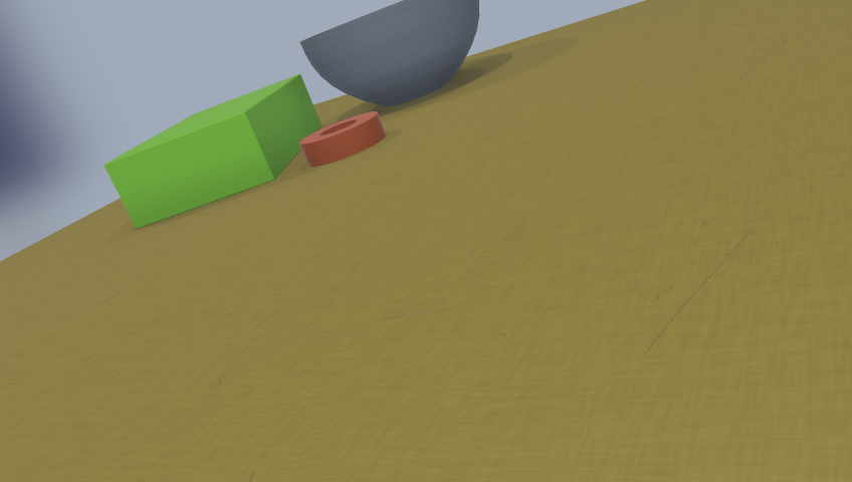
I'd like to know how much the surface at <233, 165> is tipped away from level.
90°.
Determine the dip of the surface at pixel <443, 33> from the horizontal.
67°.
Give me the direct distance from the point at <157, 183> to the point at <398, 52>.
235 millimetres.
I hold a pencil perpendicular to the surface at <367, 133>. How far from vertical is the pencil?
90°.
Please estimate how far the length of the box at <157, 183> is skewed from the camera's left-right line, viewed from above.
87°.
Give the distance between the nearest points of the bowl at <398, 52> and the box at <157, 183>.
22 millimetres.
